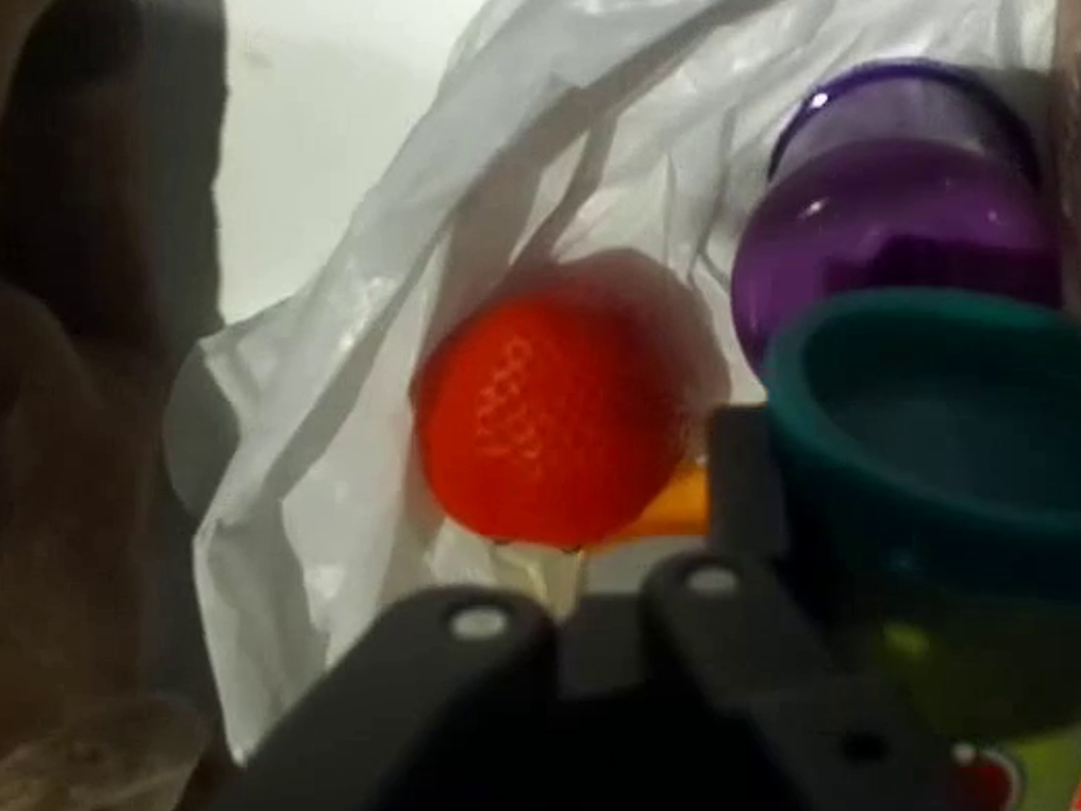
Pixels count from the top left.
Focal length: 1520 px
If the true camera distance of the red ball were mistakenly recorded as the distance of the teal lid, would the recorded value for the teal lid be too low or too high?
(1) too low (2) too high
(2) too high
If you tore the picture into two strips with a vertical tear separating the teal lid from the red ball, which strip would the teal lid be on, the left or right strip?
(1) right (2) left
(1) right
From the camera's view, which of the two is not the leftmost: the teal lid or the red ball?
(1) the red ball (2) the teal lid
(2) the teal lid
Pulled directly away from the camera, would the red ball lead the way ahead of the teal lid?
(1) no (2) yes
(2) yes
